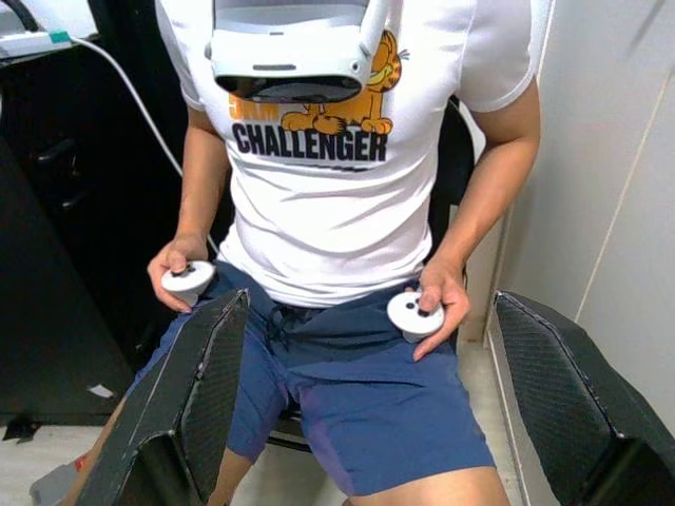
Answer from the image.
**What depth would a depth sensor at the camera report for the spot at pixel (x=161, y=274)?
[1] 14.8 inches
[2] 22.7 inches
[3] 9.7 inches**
[2]

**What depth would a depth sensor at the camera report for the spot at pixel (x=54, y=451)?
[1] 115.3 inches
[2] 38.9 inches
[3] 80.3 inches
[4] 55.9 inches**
[2]

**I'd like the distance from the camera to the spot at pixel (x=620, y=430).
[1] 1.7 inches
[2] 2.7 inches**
[2]

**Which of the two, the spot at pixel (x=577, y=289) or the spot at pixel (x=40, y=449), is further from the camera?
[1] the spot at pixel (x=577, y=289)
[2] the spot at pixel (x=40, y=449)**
[2]

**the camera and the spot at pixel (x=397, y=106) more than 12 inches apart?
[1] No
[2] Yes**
[2]

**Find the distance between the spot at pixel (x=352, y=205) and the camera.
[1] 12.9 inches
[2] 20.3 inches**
[2]

